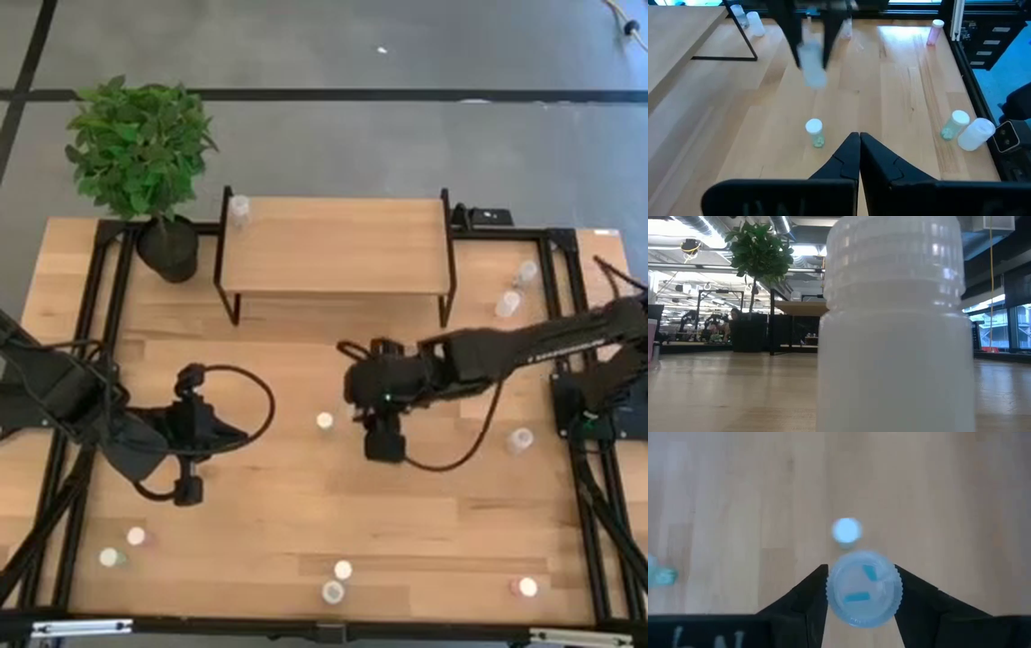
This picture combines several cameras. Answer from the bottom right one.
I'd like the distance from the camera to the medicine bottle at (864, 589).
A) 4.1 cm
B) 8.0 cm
B
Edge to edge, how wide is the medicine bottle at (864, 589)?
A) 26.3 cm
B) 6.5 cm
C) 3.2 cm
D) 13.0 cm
C
